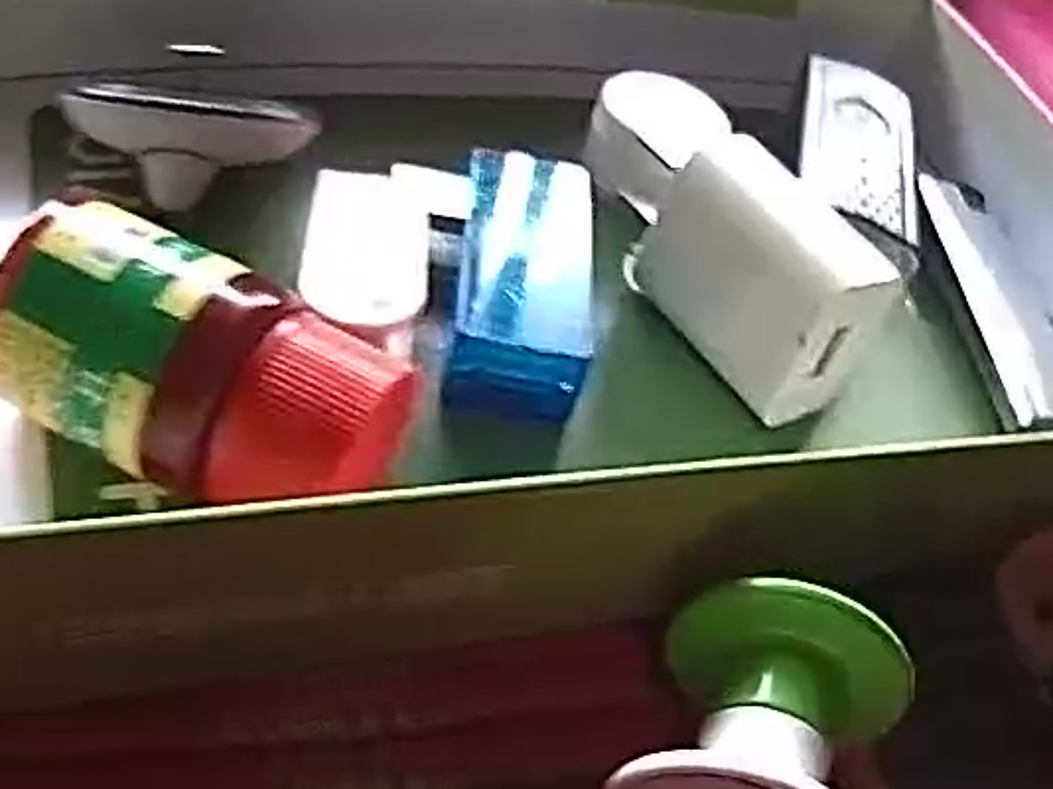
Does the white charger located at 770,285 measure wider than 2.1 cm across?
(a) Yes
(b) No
(a) Yes
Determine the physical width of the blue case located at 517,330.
2.1 cm
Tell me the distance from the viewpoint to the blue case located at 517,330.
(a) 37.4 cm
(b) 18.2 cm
(b) 18.2 cm
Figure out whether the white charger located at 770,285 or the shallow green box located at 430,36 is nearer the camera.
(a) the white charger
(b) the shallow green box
(a) the white charger
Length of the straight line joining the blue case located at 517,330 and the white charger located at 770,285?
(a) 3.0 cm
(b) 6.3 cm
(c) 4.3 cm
(c) 4.3 cm
